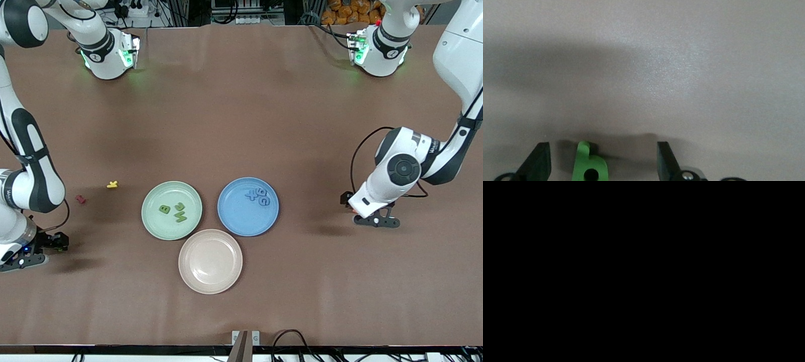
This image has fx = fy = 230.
fingertip distance (the green letter at (589, 175)): 1.9 centimeters
